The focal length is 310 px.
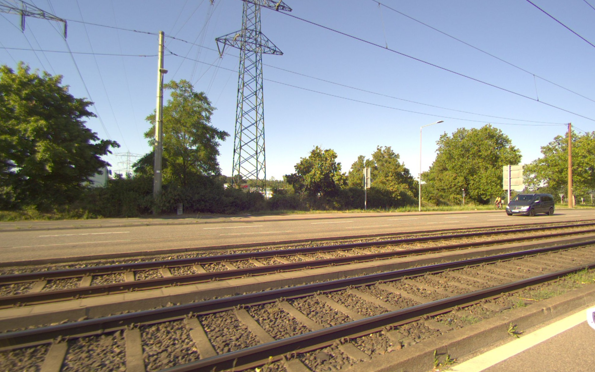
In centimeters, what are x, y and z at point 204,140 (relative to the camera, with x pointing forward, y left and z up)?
(2290, 684, 325)

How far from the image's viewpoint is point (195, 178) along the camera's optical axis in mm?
22755

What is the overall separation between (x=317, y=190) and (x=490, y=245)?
20.8 metres

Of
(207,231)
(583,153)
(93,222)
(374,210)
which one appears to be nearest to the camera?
(207,231)

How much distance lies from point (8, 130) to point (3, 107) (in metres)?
1.66

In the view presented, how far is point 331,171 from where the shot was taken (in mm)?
27107

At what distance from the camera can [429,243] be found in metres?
9.99

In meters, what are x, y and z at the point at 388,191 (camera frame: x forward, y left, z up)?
(33.81, -9.96, -0.61)

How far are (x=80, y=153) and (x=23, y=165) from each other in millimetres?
2491

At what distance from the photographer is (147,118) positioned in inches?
912

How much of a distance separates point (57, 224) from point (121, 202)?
14.3 feet

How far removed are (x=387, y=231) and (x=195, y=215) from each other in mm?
12159

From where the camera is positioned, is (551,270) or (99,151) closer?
(551,270)

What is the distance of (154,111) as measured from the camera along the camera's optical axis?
20026 mm

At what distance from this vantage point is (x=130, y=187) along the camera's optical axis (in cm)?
1979

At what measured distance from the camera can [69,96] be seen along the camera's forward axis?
18.3 meters

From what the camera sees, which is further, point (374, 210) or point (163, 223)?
point (374, 210)

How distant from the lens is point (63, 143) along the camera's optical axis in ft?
53.9

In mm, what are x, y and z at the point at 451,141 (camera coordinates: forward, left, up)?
(62647, -31227, 8695)

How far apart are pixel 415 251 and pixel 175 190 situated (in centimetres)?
1593

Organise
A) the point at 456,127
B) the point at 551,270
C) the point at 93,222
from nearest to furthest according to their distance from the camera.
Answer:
the point at 551,270 → the point at 93,222 → the point at 456,127

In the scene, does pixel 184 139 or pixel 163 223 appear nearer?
pixel 163 223

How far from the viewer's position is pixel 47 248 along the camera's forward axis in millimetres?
8201
